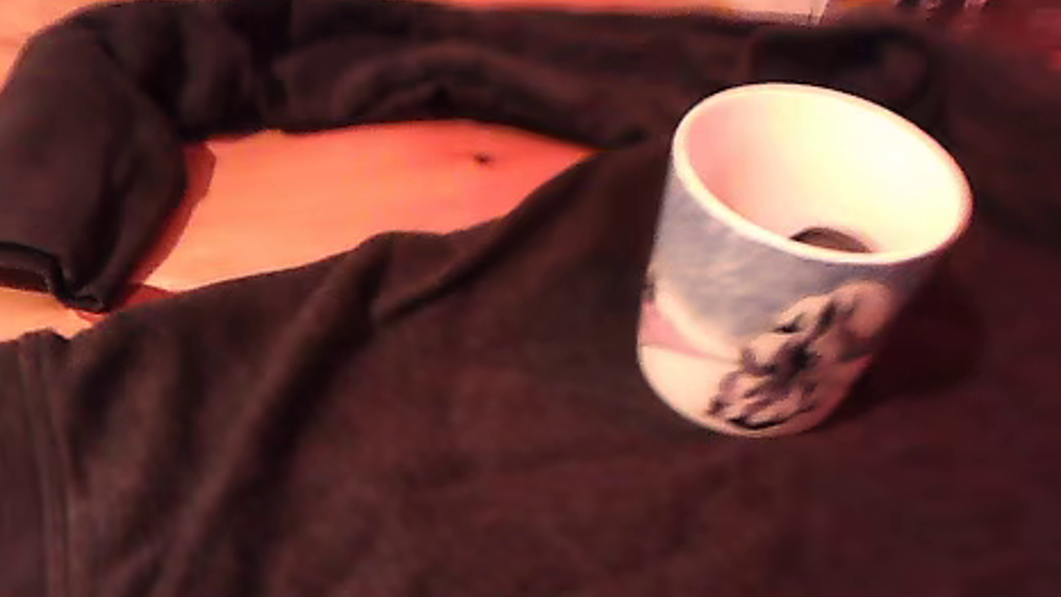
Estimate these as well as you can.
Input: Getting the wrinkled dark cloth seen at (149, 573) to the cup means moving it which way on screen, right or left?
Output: right
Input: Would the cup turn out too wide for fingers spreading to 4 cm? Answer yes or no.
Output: yes
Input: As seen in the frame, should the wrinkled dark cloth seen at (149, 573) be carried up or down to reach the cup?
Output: up
